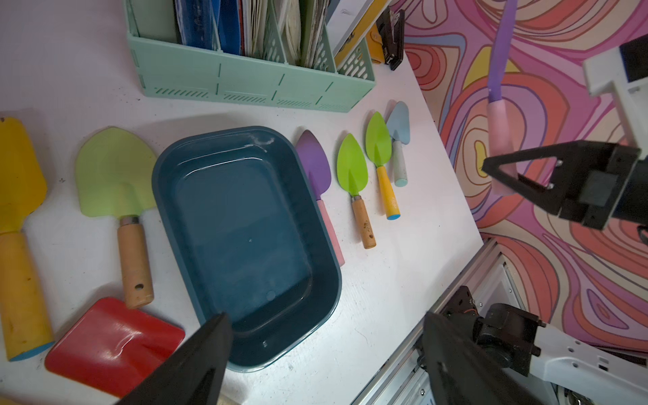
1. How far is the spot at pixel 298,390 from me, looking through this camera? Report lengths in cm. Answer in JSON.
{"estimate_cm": 30.9}
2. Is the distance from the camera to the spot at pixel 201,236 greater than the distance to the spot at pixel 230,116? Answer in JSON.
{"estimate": false}
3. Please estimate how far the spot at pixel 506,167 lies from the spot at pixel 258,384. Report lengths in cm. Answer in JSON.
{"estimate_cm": 39.0}
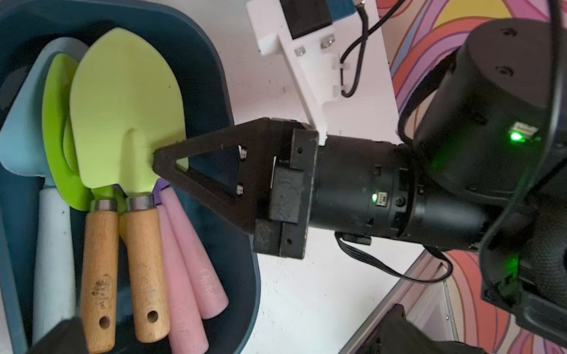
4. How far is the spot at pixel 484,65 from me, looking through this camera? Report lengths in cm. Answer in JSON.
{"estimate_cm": 15.5}
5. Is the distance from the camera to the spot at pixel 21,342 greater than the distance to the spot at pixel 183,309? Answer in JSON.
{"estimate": false}
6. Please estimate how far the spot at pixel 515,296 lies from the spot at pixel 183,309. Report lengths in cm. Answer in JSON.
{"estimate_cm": 19.7}
